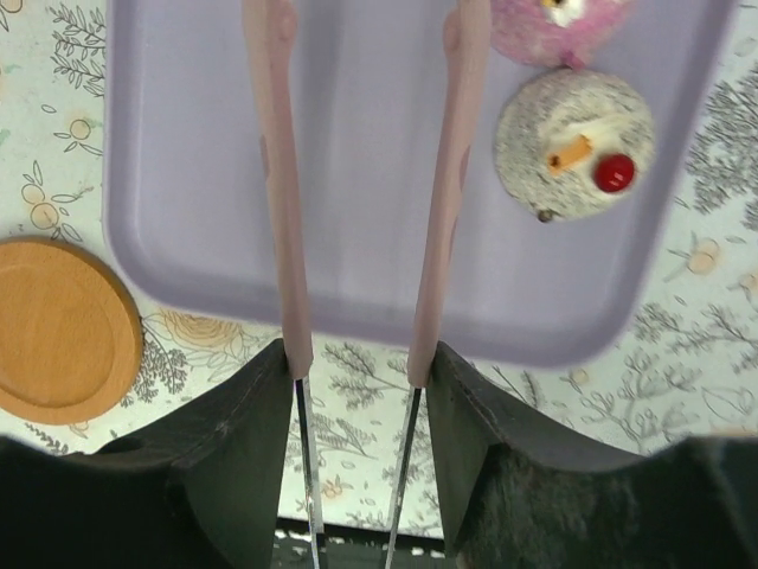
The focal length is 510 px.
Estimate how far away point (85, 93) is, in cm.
20.7
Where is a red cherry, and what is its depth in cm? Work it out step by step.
Position in the image: (617, 168)
Edge pixels: (614, 154), (614, 192)
Size in the image = 192 − 154 = 38 px
Actual size ≈ 1.2 cm
Depth = focal length × actual size / size in the image = 510 × 1.2 / 38 = 16.1 cm
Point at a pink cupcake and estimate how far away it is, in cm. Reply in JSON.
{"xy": [551, 32], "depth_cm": 16.7}
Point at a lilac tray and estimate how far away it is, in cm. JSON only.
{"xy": [547, 279], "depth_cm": 21.8}
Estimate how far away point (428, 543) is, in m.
0.262
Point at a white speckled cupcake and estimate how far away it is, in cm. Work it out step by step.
Position in the image: (576, 127)
Edge pixels: (495, 148), (653, 141)
Size in the image = √((653 − 495)² + (148 − 141)²) = 158 px
Actual size ≈ 5.4 cm
Depth = focal length × actual size / size in the image = 510 × 5.4 / 158 = 17.4 cm
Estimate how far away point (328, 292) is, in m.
0.223
